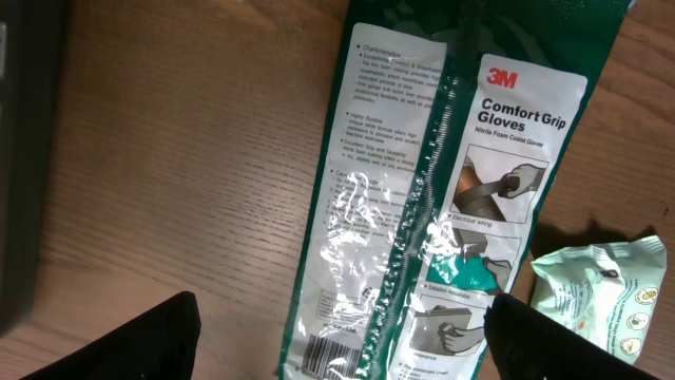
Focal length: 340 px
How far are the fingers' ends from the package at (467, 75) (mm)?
141 mm
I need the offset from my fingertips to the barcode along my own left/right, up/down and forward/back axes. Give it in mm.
Left by 5 mm, down by 130 mm and forward by 85 mm
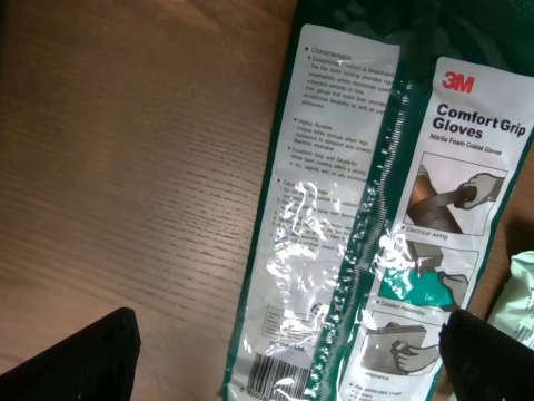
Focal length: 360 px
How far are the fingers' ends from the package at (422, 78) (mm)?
142 mm
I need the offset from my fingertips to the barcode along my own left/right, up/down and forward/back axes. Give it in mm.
Left by 5 mm, down by 130 mm and forward by 85 mm
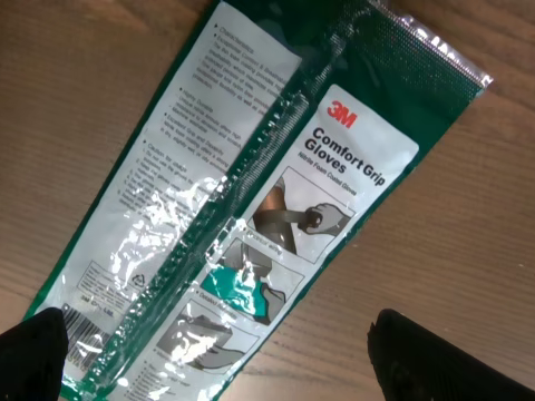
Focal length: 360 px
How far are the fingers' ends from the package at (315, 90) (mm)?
142 mm
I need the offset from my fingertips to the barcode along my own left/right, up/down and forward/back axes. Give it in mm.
Left by 85 mm, down by 117 mm and forward by 105 mm
